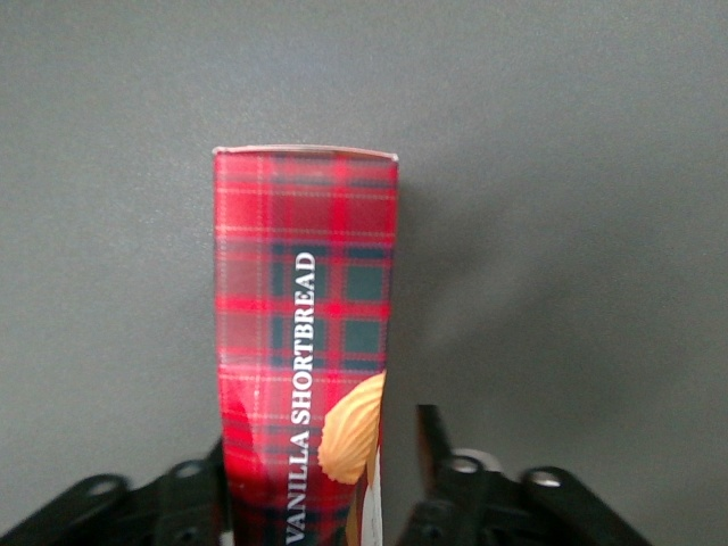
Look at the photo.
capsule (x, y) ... not in this picture
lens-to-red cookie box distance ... 10.0 cm
